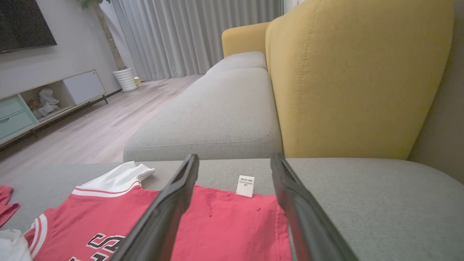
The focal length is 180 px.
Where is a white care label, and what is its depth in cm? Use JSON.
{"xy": [245, 180], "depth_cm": 28.5}
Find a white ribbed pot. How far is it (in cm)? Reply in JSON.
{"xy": [124, 76], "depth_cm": 308.0}
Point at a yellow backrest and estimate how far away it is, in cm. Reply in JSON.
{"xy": [356, 51], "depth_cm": 32.4}
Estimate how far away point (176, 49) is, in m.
3.441
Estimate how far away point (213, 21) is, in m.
3.117
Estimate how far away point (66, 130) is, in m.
1.890
